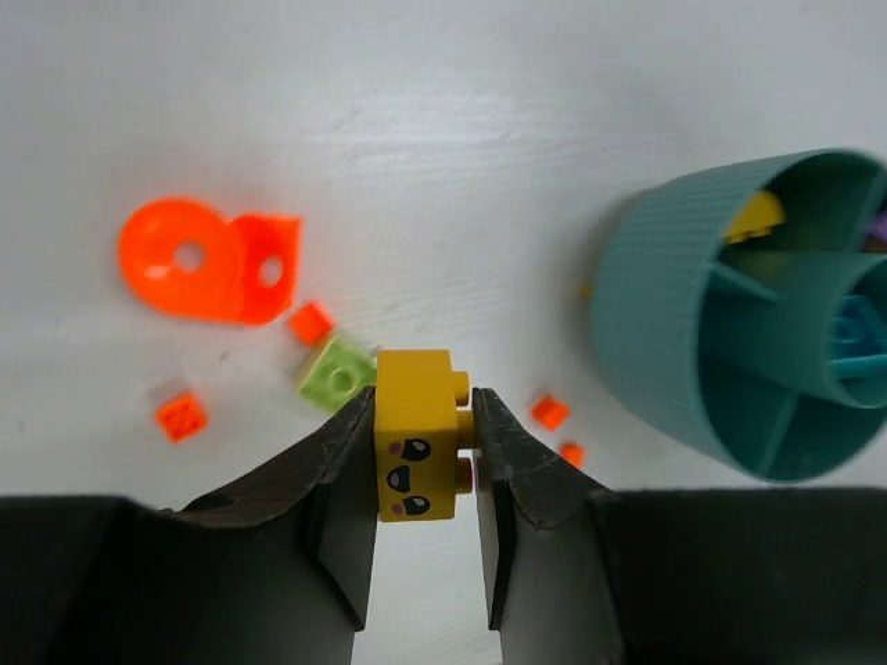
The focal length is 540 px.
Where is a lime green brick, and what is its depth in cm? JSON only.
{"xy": [334, 374], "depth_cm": 24.5}
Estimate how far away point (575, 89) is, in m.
0.281
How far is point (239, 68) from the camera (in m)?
0.229
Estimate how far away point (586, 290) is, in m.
0.303
